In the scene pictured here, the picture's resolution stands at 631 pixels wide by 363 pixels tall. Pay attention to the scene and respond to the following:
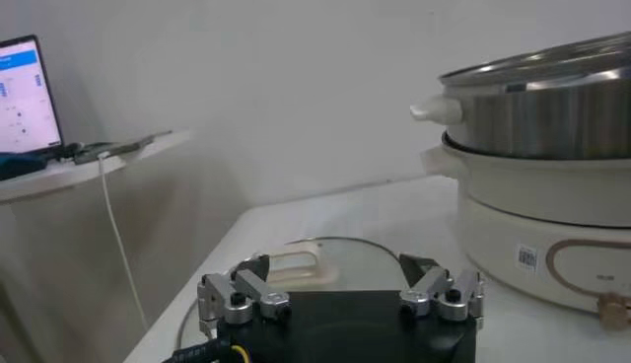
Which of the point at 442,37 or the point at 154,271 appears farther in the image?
the point at 154,271

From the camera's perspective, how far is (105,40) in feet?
2.29

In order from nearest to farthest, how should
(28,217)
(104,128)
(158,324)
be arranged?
(158,324)
(104,128)
(28,217)

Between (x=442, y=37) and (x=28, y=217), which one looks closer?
(x=442, y=37)

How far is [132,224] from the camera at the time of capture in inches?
32.90

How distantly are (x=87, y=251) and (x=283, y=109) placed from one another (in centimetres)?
67.8

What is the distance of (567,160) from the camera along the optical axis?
0.24 m

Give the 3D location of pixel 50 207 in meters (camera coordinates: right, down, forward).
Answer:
(-0.709, 0.061, 0.848)

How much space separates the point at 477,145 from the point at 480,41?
0.42 metres

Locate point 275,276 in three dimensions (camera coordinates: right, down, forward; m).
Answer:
(-0.052, 0.111, 0.392)

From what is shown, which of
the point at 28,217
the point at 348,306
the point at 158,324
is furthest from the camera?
the point at 28,217

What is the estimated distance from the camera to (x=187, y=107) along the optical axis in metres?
0.72

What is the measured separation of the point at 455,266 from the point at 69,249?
987mm

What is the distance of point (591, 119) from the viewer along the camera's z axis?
22.6cm

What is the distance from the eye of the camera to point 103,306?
936 mm

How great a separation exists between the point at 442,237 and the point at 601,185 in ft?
0.79

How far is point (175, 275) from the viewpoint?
34.34 inches

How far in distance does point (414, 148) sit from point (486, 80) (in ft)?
1.40

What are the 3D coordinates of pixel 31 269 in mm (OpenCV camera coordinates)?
(-824, 243, 919)

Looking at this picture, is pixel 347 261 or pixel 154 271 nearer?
pixel 347 261

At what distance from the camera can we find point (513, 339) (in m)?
0.28

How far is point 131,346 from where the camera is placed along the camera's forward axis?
972mm

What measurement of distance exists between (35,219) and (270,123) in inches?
27.95
